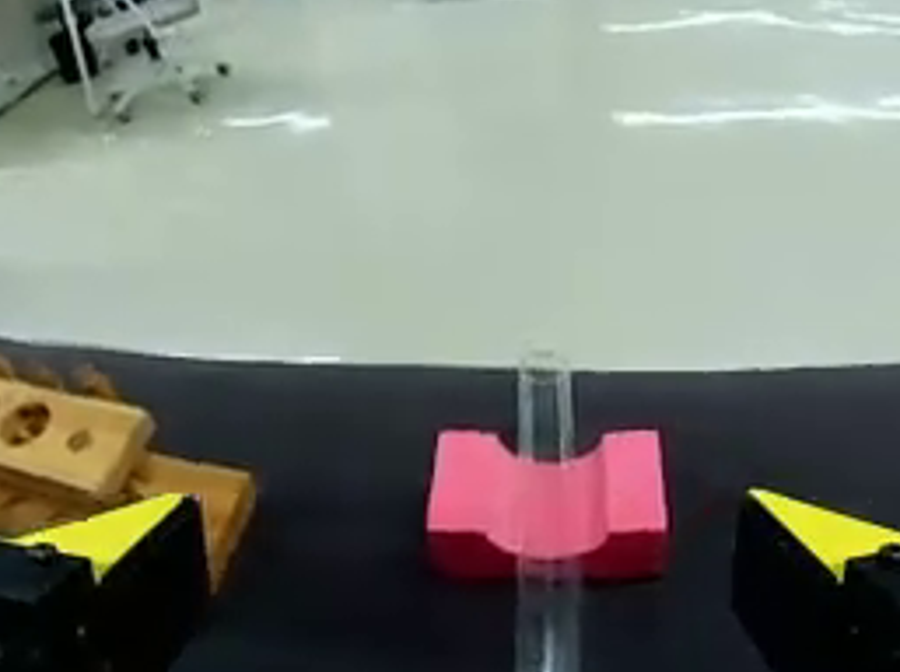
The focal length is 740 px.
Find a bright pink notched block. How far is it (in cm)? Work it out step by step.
Position in the image: (593, 512)
Opposite edges: (428, 505), (663, 505)
Span in pixels = 663 − 428 = 235 px
Physical span ≈ 7.8 cm
Distance from the camera = focal length × physical span ÷ span in pixels = 740 × 7.8 ÷ 235 = 24.6 cm
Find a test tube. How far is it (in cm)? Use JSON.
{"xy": [548, 621], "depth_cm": 23.2}
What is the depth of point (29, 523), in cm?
26.1
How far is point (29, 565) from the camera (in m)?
0.067
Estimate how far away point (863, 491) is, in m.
0.260
